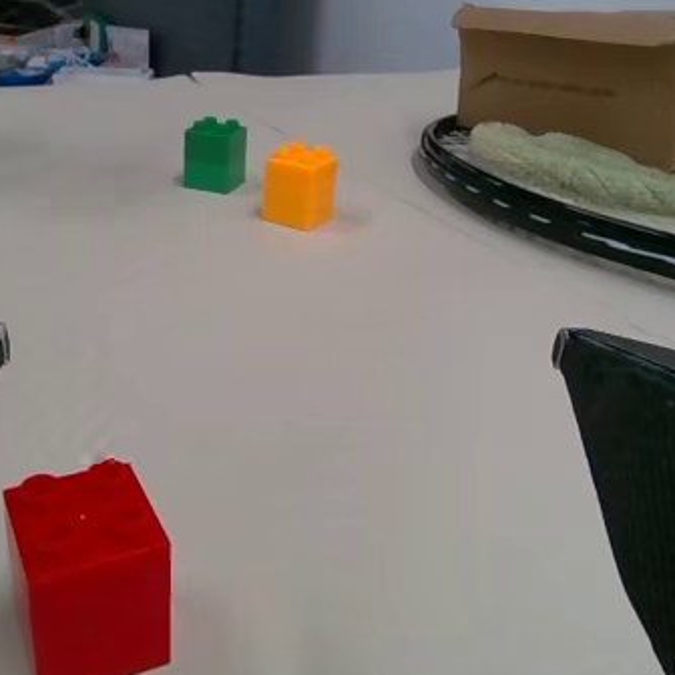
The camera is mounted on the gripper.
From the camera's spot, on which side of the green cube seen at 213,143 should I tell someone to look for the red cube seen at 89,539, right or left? left
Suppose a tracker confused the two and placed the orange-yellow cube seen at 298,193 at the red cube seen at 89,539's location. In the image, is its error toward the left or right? left
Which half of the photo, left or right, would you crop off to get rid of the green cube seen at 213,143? left
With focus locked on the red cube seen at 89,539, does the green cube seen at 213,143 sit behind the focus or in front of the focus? behind the focus
